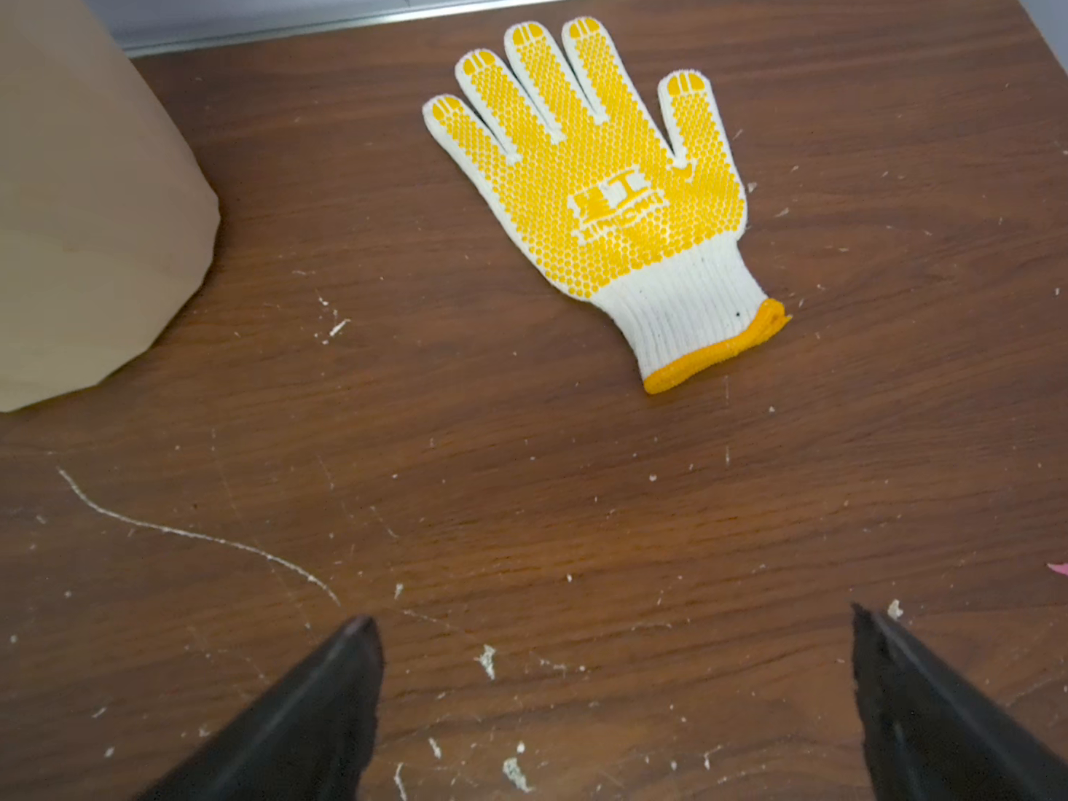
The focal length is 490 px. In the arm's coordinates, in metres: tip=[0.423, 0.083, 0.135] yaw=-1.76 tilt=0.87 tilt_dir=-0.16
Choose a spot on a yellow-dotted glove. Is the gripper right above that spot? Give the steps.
Yellow-dotted glove: pixel (621, 213)
Where the gripper would land: (613, 619)
Gap right in the image ≈ 0.006 m
Gap up in the image ≈ 0.178 m
Image right, in the arm's axes = (cos(yaw), sin(yaw)) = (cos(-1.76), sin(-1.76)) = (-0.188, -0.982)
Image up, in the arm's axes = (-sin(yaw), cos(yaw)) = (0.982, -0.188)
Move = gap right × image right + gap up × image up = 0.006 × (-0.188, -0.982) + 0.178 × (0.982, -0.188) = (0.174, -0.039) m
New position = tip + move = (0.423, 0.083) + (0.174, -0.039) = (0.597, 0.044) m
Length of the move = √(0.174² + (-0.039)²) = 0.178 m
Lined up (within 0.02 m)? 0.178 ≥ 0.02, so no
